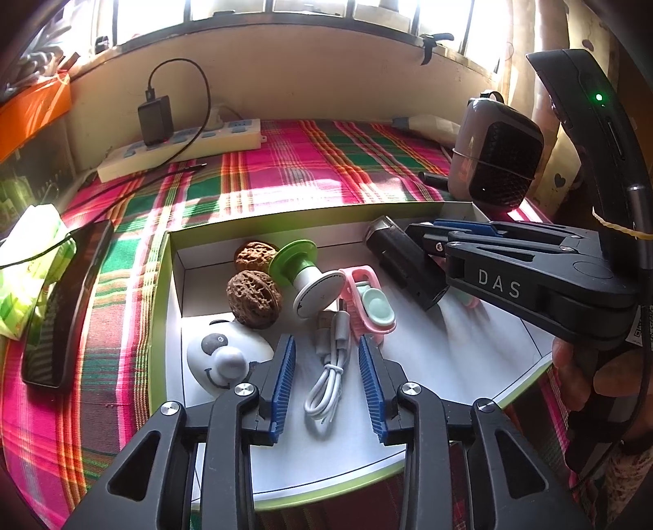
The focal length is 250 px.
farther object (the black block | the pink clip): the black block
the black block grasp width: 1.0 in
point-to-point distance the green-and-white spool located at (304, 272)–the black block located at (404, 261): 2.5 in
